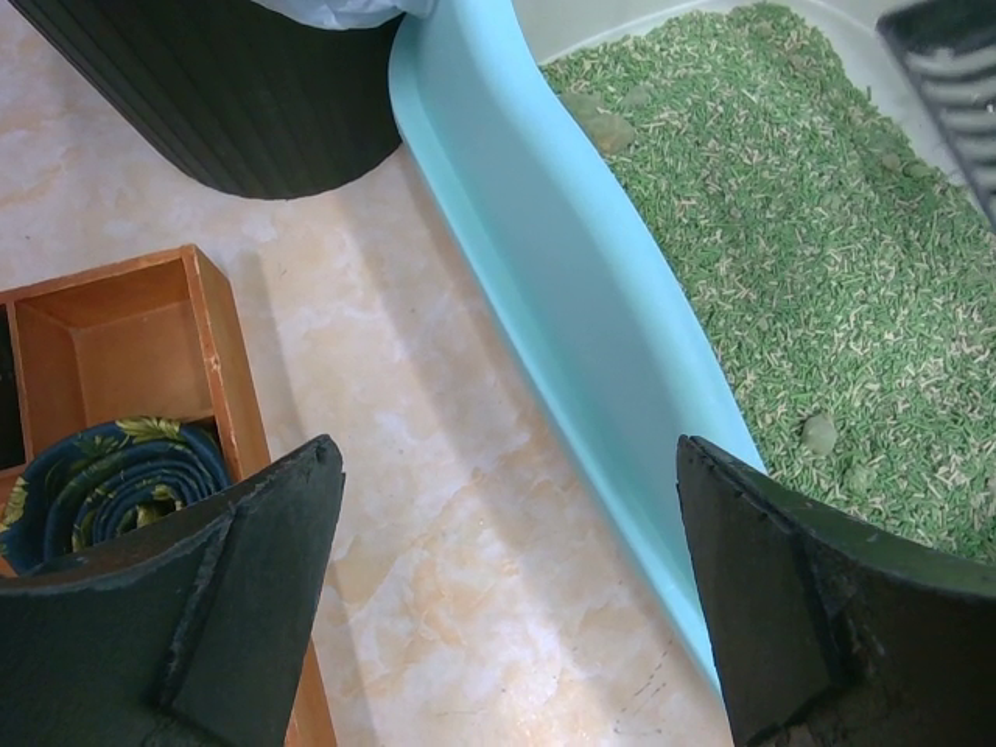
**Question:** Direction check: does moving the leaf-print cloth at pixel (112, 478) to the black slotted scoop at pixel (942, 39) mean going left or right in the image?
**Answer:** Right

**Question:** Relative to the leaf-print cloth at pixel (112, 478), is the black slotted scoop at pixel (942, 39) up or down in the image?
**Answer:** Up

